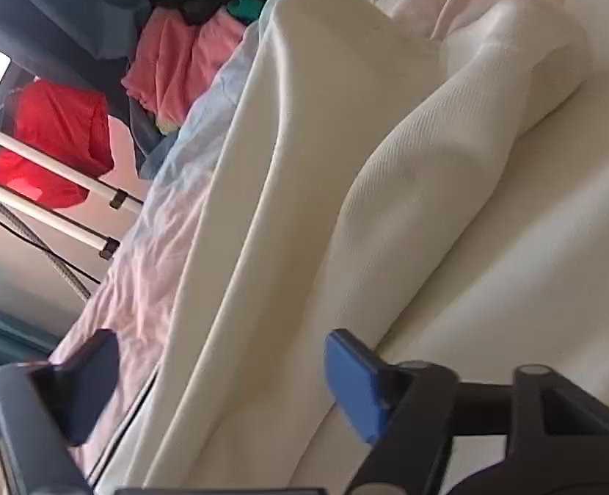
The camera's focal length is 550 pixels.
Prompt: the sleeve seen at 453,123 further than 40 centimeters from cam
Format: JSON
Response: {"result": false}

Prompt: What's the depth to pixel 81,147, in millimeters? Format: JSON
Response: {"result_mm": 1173}

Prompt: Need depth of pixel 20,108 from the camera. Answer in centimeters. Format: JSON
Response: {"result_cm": 107.9}

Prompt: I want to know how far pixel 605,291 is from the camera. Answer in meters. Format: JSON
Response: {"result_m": 0.145}

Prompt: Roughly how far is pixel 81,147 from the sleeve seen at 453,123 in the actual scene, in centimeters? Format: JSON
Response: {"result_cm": 115.2}

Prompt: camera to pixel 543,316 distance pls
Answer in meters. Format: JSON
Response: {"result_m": 0.161}

